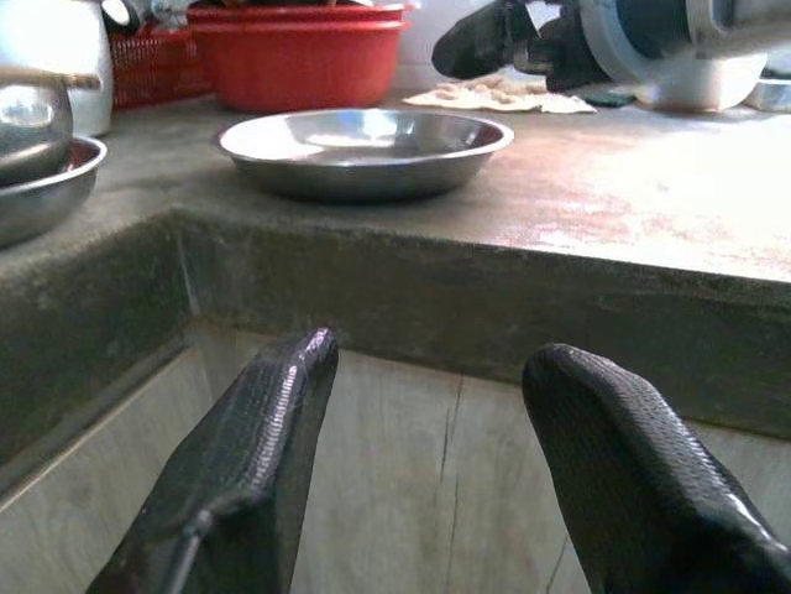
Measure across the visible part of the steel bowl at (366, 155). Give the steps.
Actual size ≈ 14.5 cm
Endpoints: (228, 155), (491, 155)
Size in the image = 491 - 228 = 263 px
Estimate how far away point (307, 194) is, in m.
0.28
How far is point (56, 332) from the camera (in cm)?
22.5
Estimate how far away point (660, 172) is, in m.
0.35
